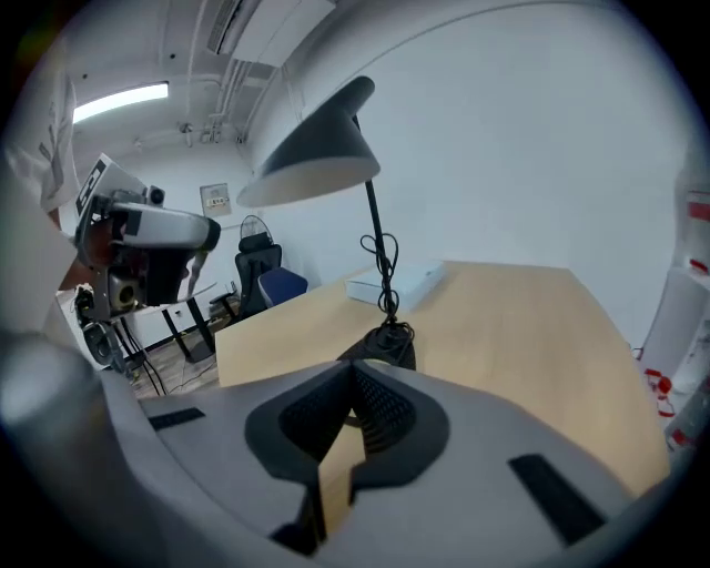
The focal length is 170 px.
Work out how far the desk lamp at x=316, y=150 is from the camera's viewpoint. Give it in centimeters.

around 10.5 cm

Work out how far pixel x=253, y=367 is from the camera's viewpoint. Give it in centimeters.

around 30.7 cm

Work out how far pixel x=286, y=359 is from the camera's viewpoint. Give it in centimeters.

around 32.5 cm

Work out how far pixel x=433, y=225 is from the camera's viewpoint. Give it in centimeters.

around 84.3 cm

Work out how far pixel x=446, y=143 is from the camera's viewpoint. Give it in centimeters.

around 63.0 cm

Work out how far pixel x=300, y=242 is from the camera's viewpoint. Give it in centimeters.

around 192.6 cm

